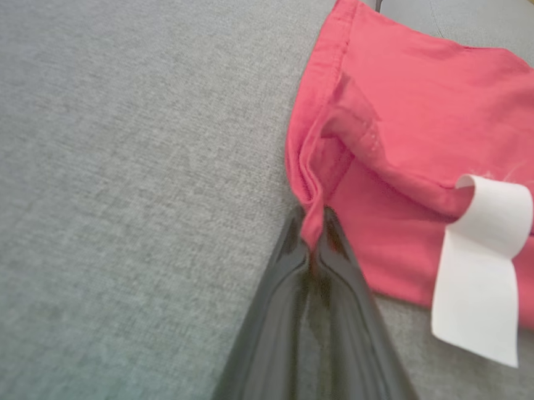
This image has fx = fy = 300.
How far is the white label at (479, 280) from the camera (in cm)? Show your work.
Real span ≈ 5.5 cm
Edges: (473, 352), (490, 179)
Span in pixels = √((490 - 473)² + (352 - 179)²) = 174 px
Depth = focal length × real span / span in pixels = 300 × 5.5 / 174 = 9.5 cm
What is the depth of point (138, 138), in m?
0.10
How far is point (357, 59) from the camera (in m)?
0.18
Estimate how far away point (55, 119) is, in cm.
9.6
